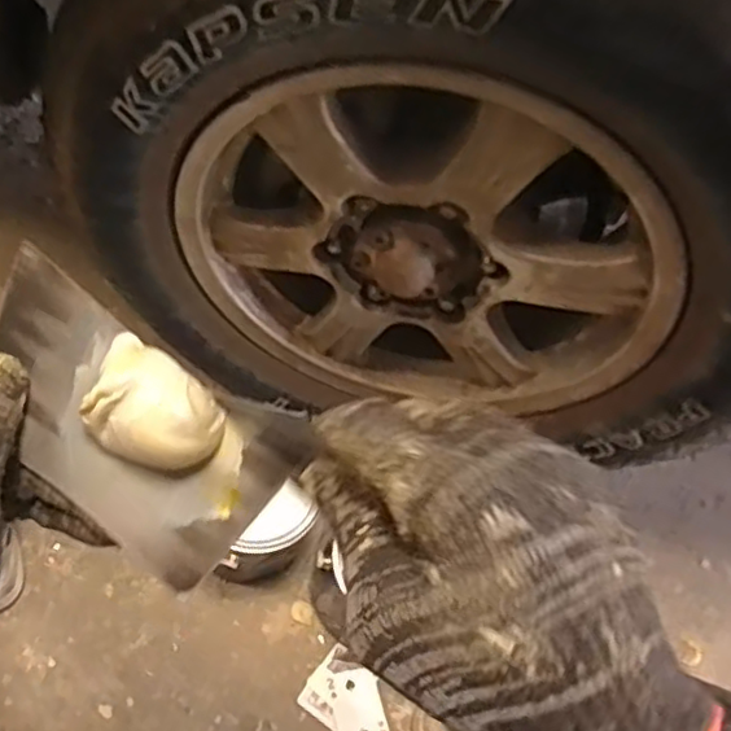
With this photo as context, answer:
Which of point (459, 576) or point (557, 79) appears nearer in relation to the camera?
point (459, 576)

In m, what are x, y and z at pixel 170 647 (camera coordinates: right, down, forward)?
(-0.215, 0.313, 0.815)

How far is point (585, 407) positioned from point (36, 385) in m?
0.609

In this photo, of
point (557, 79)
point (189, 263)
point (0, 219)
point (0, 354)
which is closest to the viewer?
point (0, 354)

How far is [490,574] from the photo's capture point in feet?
0.752

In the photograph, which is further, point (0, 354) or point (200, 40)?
point (200, 40)

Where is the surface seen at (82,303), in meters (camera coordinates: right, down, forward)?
(-0.109, -0.023, 0.288)

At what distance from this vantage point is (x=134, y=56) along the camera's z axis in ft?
1.829

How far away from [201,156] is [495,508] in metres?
0.509

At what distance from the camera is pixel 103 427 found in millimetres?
275

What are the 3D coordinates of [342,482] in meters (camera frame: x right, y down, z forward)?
(-0.009, 0.042, 0.275)

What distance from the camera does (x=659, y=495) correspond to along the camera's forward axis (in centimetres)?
106.5

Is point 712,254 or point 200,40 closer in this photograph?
point 200,40

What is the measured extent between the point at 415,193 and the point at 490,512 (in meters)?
0.461

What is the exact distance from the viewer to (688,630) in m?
0.989

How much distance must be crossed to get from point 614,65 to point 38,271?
1.186ft

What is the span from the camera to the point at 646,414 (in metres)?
0.770

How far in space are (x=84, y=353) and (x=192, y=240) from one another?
48.4 cm

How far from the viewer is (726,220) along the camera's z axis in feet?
1.924

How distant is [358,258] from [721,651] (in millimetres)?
643

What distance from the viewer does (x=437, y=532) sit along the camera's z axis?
236 mm

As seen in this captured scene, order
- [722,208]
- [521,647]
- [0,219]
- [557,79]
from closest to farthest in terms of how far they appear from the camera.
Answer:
[521,647] → [557,79] → [722,208] → [0,219]

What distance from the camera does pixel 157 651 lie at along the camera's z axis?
80.9 centimetres
